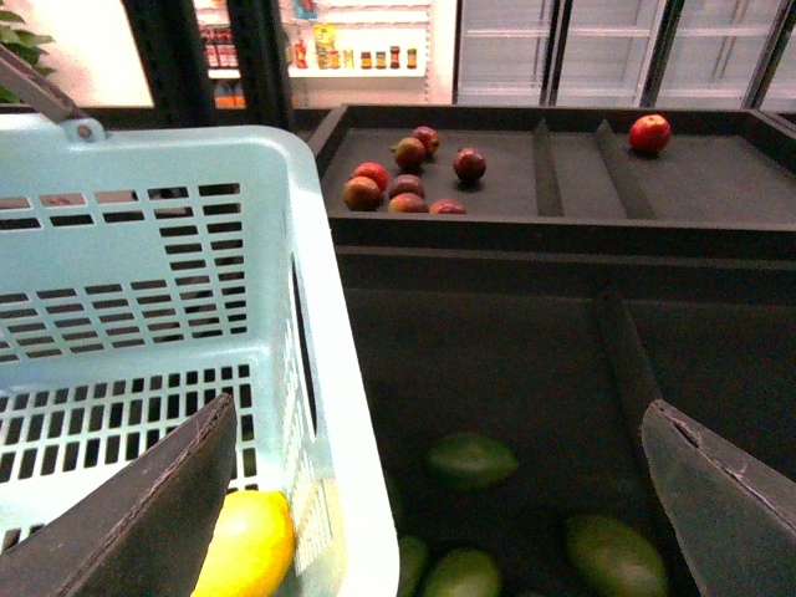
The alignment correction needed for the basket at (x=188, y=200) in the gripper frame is 5.6 in left and 1.2 in down.
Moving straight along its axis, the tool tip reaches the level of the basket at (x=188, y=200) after 8.9 in.
